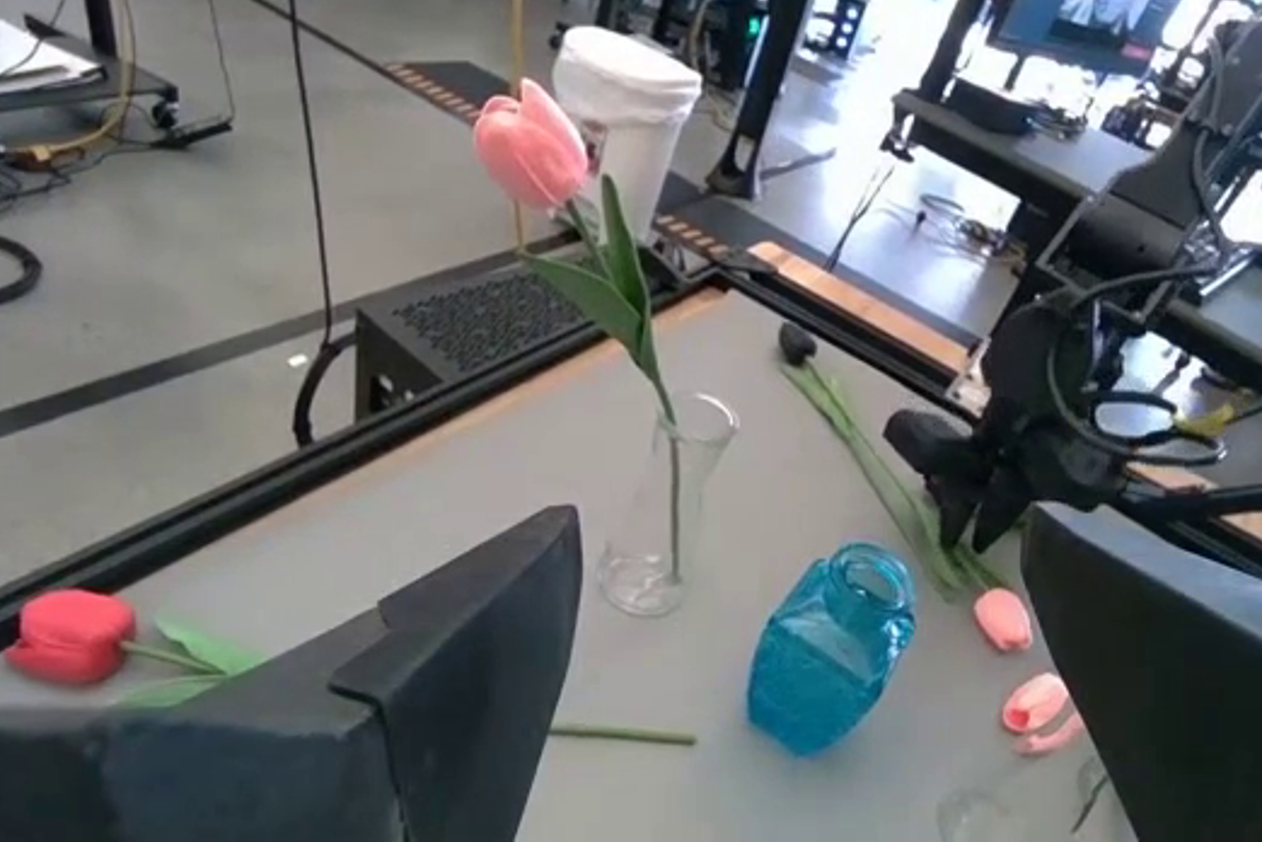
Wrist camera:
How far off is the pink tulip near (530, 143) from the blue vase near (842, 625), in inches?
10.4

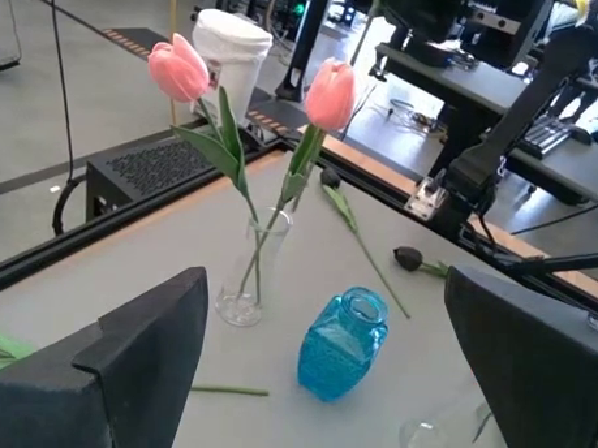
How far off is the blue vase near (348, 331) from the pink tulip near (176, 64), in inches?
10.6

